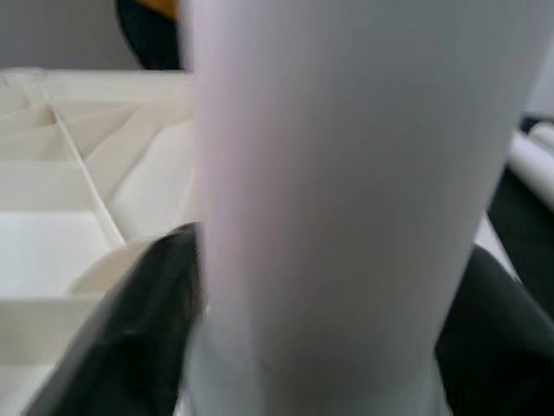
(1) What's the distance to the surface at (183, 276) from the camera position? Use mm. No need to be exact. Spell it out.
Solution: sixty-seven millimetres
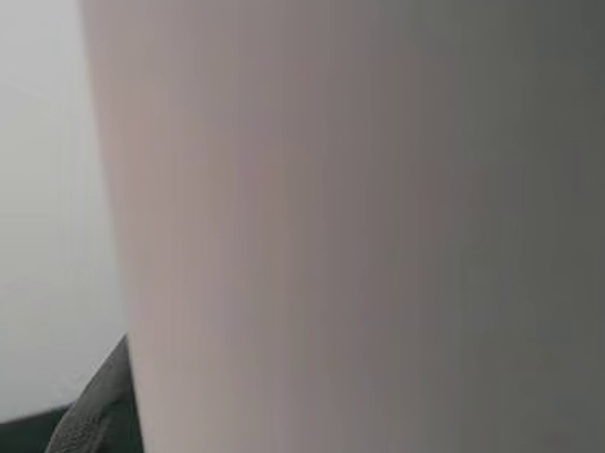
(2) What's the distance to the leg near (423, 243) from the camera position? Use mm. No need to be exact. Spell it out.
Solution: forty-nine millimetres
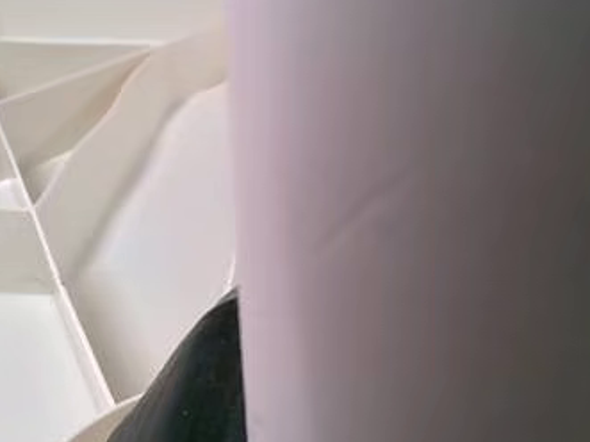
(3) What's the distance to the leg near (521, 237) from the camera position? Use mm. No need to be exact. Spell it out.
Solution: fifty millimetres
